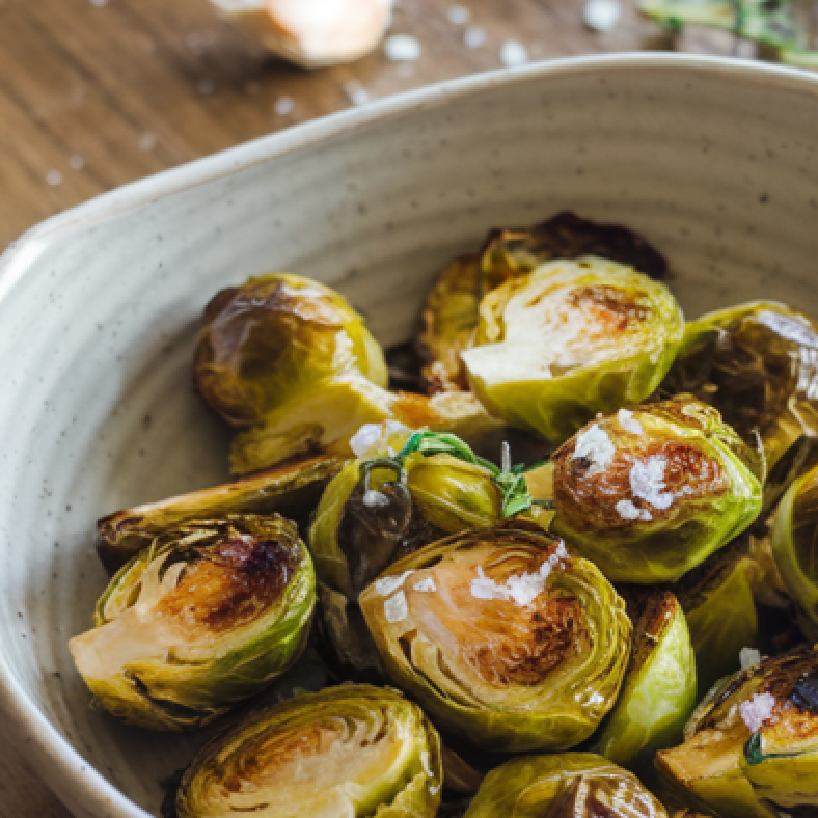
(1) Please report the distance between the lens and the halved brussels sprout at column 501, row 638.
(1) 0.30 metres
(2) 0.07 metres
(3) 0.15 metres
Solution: 1
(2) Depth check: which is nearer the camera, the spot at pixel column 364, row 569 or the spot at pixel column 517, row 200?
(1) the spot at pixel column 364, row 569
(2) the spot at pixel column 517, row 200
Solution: 1
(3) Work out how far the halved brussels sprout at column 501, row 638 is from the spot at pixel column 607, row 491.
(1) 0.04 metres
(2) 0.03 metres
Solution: 2
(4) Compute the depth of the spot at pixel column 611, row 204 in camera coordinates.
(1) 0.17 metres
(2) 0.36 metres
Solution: 2
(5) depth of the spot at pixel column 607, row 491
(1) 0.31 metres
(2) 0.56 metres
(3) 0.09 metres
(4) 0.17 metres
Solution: 1
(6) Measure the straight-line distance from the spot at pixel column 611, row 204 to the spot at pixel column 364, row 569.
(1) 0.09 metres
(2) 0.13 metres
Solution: 1
